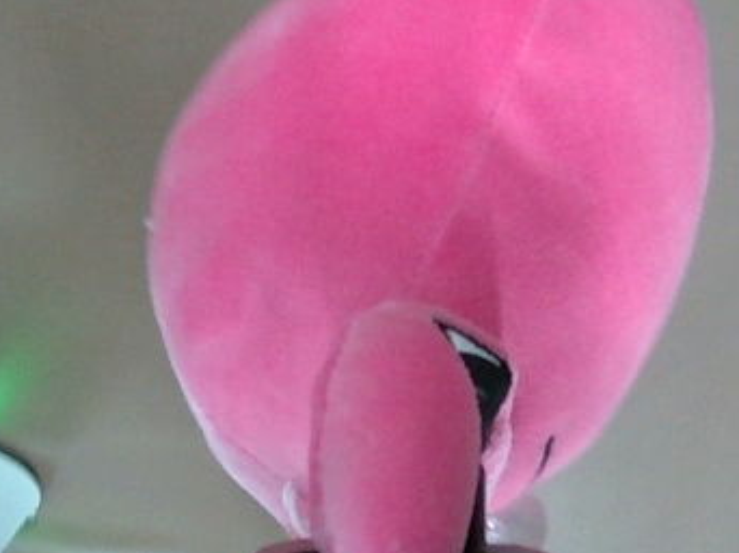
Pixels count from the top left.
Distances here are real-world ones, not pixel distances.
Can you measure pixel (342, 271) to pixel (33, 122)? A rough figure will do. Answer in a sentence.
The distance of pixel (342, 271) from pixel (33, 122) is about 56 cm.
Can you measure pixel (385, 290) to pixel (301, 495)? A rough figure will do. Answer in a sentence.
The distance of pixel (385, 290) from pixel (301, 495) is about 5 cm.
Can you measure pixel (418, 312) to pixel (7, 407)? A rough figure will do. Answer in a sentence.
The distance of pixel (418, 312) from pixel (7, 407) is about 87 cm.
For this image, determine the depth of pixel (301, 495). A rough figure will do. Answer in a sentence.
Pixel (301, 495) appears at a camera distance of 19 cm.
farther from camera: pixel (342, 271) than pixel (7, 407)?
Nope
depth of pixel (385, 290)
A rough figure will do. Answer in a sentence.
The image puts pixel (385, 290) at a depth of 18 cm.
Does pixel (418, 312) lie farther from the camera than pixel (711, 245)?
Nope
Less than 34 cm between the lens and pixel (33, 122)?
Nope
